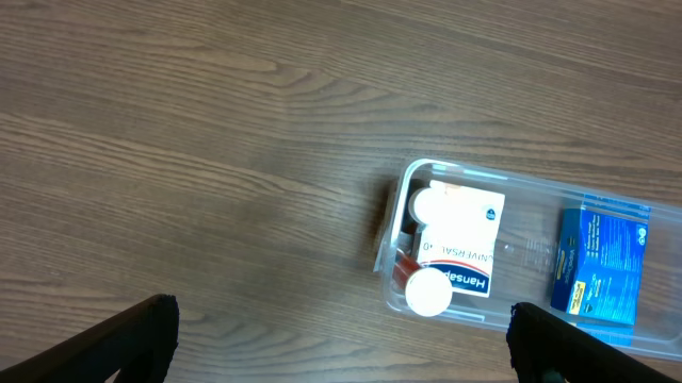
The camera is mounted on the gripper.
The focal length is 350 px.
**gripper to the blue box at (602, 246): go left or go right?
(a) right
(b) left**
(a) right

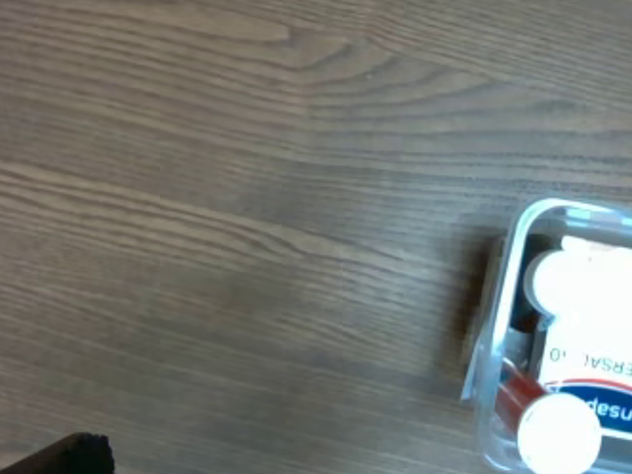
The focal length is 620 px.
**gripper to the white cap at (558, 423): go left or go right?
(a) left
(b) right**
(b) right

